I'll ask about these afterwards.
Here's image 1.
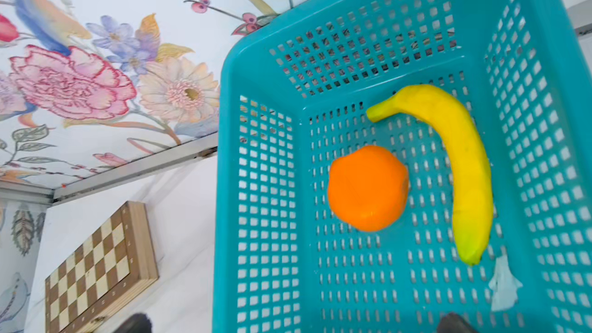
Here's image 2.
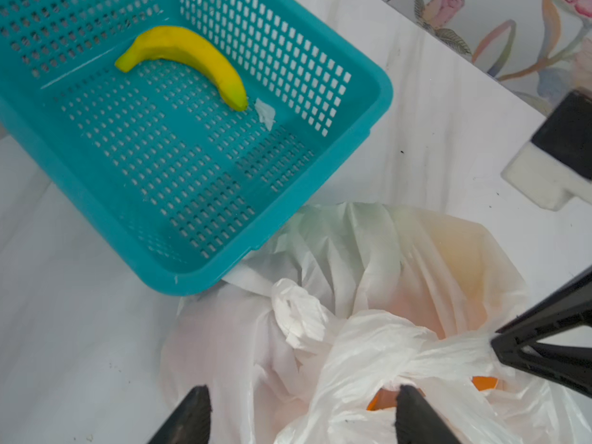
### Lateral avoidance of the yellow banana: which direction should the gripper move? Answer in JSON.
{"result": "right"}

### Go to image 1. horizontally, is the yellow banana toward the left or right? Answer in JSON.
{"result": "right"}

